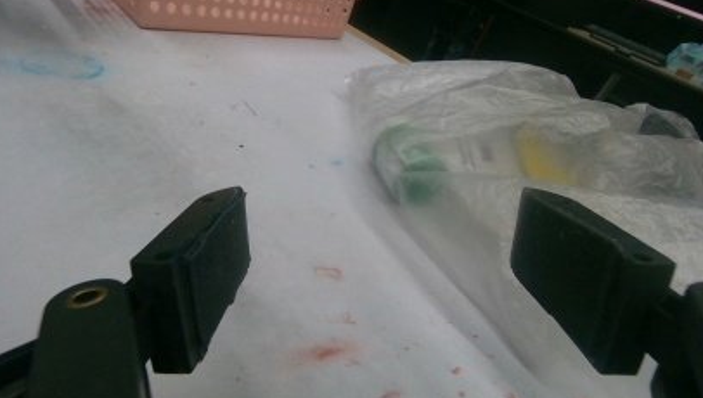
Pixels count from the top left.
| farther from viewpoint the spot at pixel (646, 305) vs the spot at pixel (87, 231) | spot at pixel (87, 231) |
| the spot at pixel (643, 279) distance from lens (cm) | 6.7 |
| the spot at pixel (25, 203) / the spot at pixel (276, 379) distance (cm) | 14.0 |
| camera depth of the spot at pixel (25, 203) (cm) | 17.0 |
